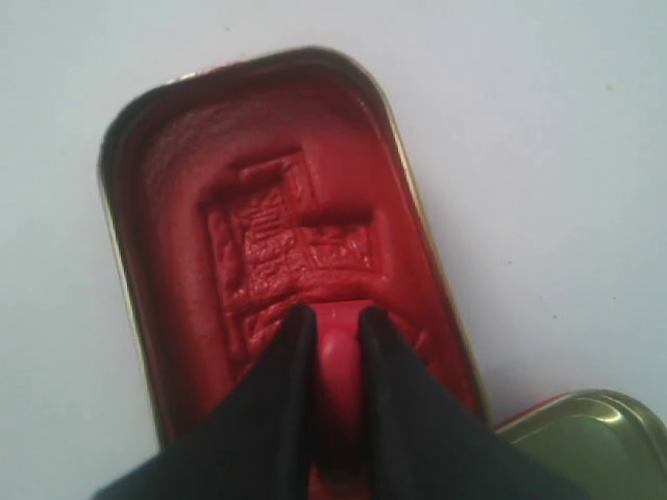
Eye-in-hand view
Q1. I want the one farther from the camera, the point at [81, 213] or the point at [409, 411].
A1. point at [81, 213]

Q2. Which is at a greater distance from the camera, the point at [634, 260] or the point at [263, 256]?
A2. point at [634, 260]

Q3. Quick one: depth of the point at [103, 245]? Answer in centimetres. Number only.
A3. 15.8

